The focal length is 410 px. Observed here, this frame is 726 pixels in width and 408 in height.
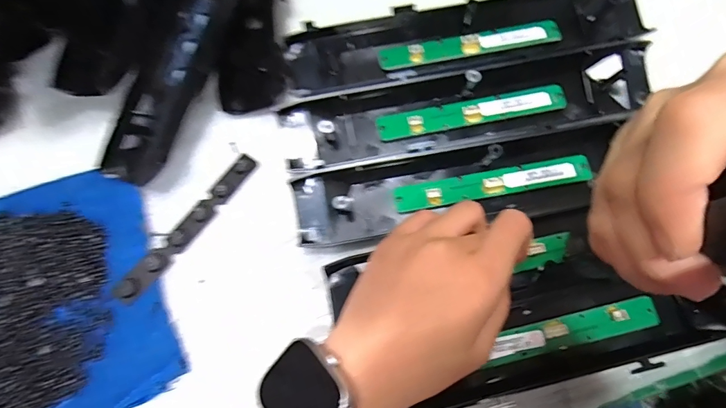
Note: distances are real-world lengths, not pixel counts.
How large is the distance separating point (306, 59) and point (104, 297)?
21.4 centimetres

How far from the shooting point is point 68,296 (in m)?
0.288

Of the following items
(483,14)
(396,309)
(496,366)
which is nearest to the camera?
(396,309)

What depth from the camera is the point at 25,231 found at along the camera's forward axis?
0.299 meters

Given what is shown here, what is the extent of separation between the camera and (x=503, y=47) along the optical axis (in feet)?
1.030

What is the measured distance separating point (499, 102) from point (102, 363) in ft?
1.052

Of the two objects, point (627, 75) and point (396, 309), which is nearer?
point (396, 309)

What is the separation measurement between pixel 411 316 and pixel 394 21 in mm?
229

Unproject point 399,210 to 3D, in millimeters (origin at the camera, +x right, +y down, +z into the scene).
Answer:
(27, 5, 282)

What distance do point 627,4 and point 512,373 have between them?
298 millimetres

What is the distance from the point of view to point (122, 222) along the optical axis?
0.303 m

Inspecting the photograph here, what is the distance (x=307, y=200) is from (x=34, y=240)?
0.578 feet

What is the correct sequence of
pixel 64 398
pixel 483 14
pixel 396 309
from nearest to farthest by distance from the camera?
pixel 396 309
pixel 64 398
pixel 483 14

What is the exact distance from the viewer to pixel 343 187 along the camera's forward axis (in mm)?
295

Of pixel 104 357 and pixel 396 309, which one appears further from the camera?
pixel 104 357

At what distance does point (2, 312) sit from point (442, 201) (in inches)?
11.51

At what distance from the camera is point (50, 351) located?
27.9 centimetres

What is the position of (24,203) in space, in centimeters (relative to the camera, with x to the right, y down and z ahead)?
(-23.1, 0.1, 31.5)

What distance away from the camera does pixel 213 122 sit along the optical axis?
0.316 metres

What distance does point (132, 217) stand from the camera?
0.999ft

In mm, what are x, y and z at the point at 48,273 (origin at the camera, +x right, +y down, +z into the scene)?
(-198, 46, 285)

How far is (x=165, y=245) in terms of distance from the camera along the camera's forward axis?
29.9 cm
